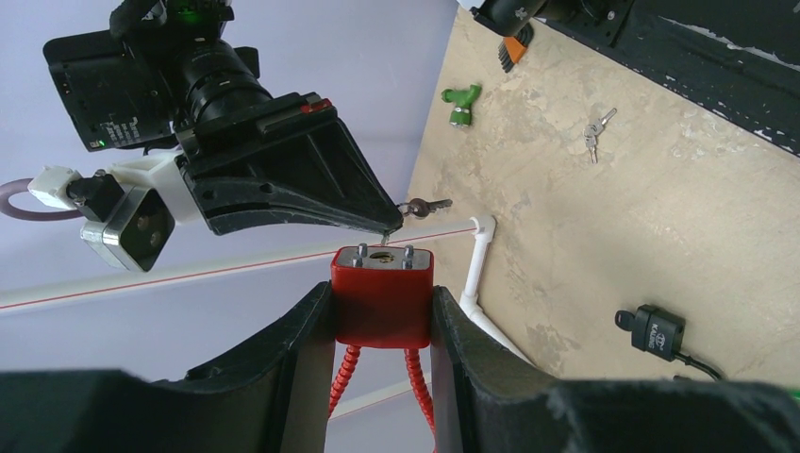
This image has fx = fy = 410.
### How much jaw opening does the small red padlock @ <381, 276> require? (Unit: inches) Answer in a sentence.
In reality, the small red padlock @ <381, 276> is 1.2 in wide.

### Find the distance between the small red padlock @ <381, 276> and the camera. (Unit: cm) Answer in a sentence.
The camera sees the small red padlock @ <381, 276> at a depth of 12.7 cm.

